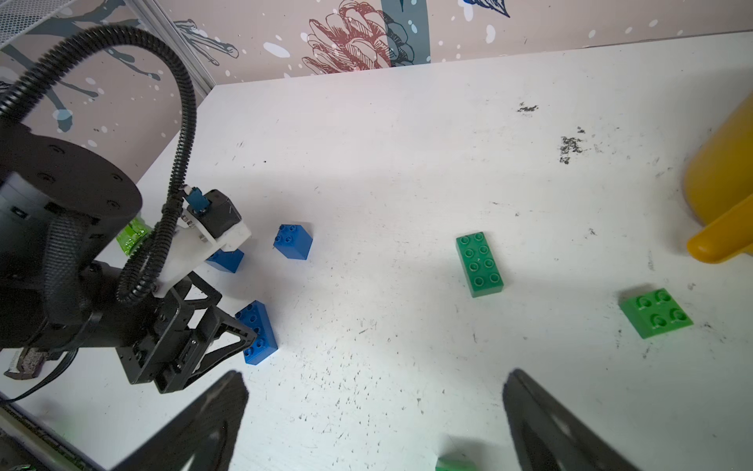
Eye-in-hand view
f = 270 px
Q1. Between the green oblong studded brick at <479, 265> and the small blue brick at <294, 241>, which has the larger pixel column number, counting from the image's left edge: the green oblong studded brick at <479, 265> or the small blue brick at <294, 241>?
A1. the green oblong studded brick

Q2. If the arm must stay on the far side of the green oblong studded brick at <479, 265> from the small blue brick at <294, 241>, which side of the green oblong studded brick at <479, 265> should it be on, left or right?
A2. right

